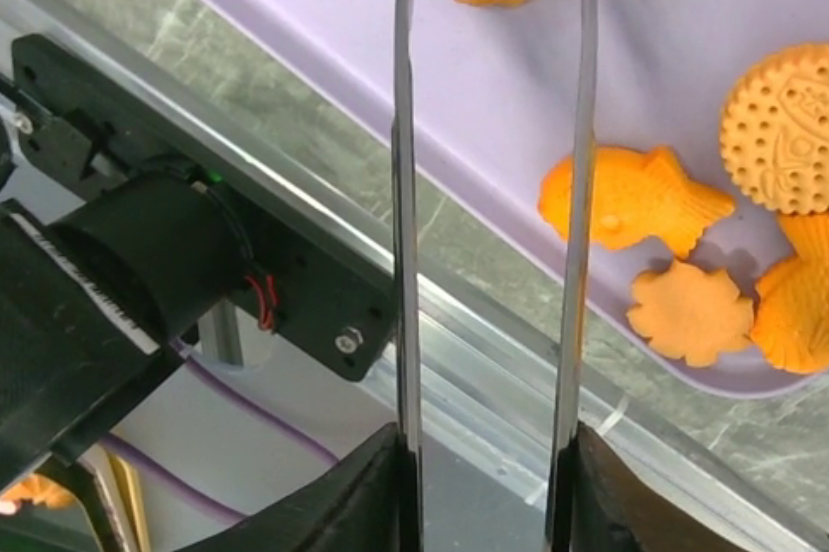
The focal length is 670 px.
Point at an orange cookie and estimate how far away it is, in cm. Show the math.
Location: (812, 120)
Edges: (811, 45), (811, 212)
Size in pixels = 212 - 45 = 167 px
Actual size: about 4.6 cm
Depth = focal length * actual size / size in pixels = 670 * 4.6 / 167 = 18.5 cm
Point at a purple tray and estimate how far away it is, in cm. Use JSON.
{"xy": [691, 17], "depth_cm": 19.0}
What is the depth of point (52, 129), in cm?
29.4
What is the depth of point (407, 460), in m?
0.13
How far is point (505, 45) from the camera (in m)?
0.21
